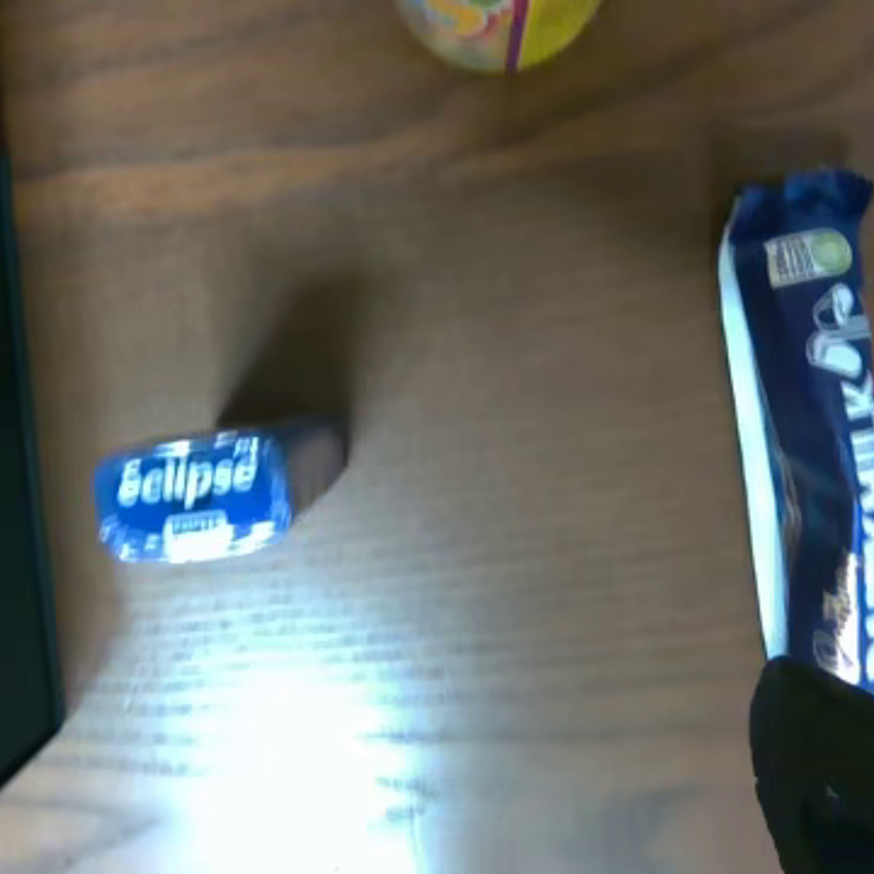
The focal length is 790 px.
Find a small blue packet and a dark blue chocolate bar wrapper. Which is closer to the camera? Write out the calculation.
Small blue packet: pixel (207, 494), depth ≈ 15.4 cm
Dark blue chocolate bar wrapper: pixel (790, 263), depth ≈ 18.6 cm
Depths: 15.4 < 18.6
Closer to the camera: small blue packet
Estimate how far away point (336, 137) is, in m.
0.22
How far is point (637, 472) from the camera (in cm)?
21.7
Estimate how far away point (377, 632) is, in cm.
23.1
